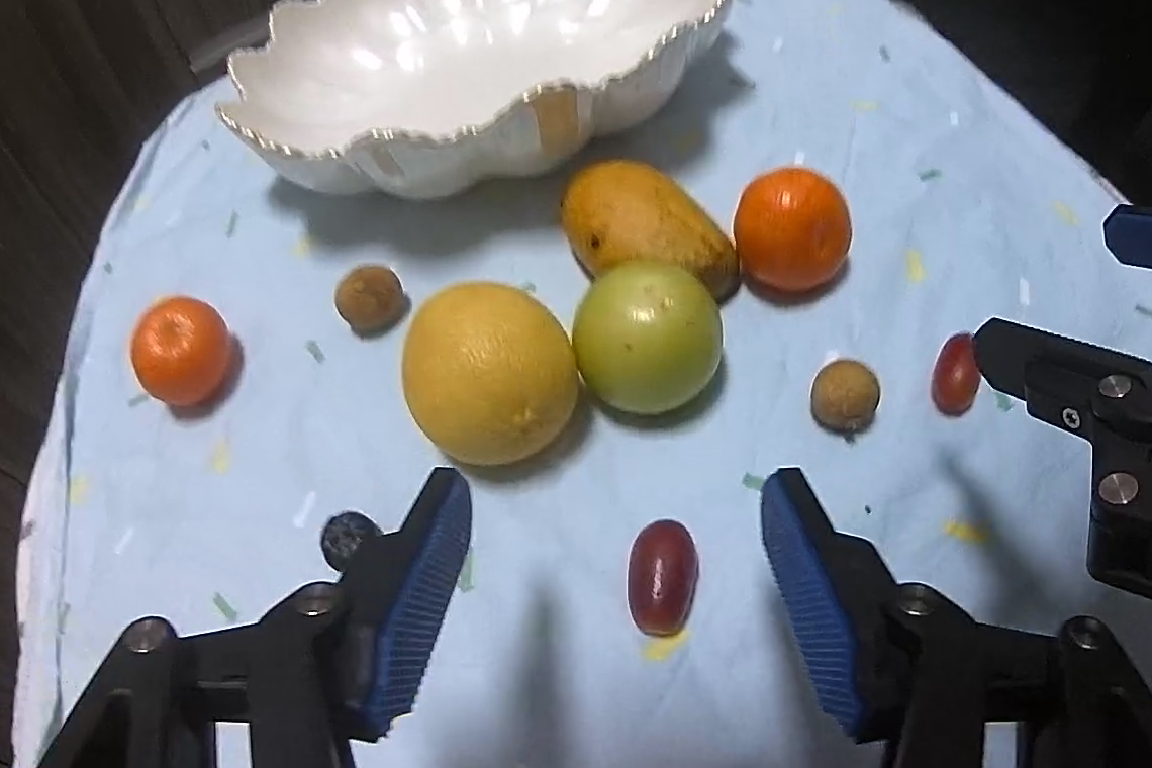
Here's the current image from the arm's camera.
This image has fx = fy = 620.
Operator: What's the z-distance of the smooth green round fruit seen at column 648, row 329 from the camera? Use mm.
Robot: 178 mm
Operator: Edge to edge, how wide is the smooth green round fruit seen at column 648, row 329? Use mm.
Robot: 45 mm
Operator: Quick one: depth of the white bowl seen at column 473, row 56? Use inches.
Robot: 14.2 in
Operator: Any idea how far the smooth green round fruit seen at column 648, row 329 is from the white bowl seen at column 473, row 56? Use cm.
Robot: 26.9 cm
